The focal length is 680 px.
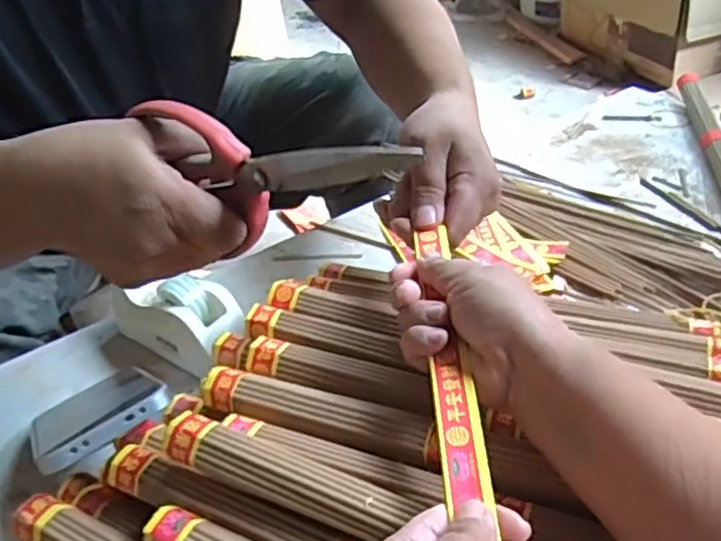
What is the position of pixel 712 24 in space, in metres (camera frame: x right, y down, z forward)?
(0.858, -0.601, 1.577)

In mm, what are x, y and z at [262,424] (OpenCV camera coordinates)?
(-54, 86, 382)

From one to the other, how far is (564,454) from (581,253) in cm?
29.9

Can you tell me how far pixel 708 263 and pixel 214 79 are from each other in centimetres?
52.3

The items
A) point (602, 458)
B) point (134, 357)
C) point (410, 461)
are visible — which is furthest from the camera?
point (134, 357)

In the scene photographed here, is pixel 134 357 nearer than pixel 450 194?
No

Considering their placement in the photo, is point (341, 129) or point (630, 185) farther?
point (341, 129)

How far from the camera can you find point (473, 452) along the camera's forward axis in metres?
0.312

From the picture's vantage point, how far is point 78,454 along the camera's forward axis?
38.1 centimetres

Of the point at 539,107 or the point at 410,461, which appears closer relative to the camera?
the point at 410,461

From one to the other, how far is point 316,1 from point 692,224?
42.6 centimetres

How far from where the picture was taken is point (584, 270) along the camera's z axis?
0.560 metres

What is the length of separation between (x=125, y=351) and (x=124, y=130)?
0.239m

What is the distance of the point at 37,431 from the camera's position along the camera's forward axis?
50.2 centimetres

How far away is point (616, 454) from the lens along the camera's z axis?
0.287m

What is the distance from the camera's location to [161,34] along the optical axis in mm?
653

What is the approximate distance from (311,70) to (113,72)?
225 millimetres

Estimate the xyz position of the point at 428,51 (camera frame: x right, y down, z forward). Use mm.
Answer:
(56, -178, 547)

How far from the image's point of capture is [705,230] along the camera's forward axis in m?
0.589

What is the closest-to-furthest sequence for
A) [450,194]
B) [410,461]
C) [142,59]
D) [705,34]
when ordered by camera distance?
[410,461], [450,194], [142,59], [705,34]

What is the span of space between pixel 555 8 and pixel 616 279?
66.70 inches

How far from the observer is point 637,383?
30.1 centimetres

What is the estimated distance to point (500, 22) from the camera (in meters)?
2.112
